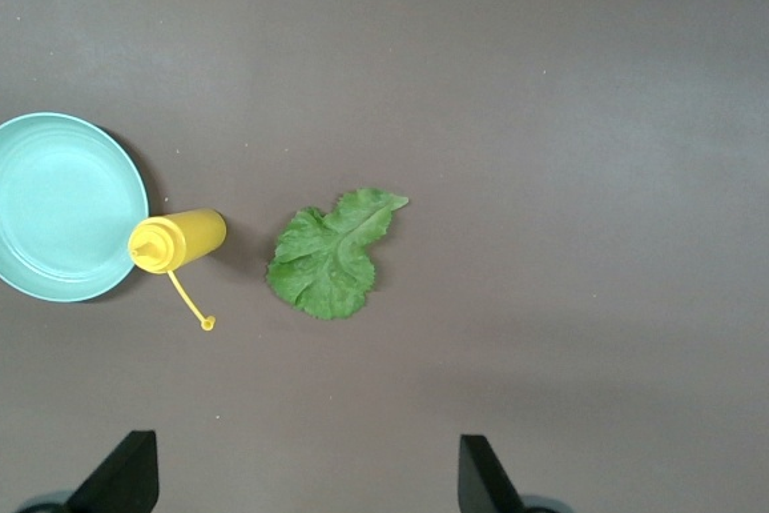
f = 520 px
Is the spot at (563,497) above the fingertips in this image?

No.

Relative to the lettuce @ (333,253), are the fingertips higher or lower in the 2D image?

The fingertips are lower in the 2D image.

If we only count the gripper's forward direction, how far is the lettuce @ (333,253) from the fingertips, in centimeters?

39.0 cm more.

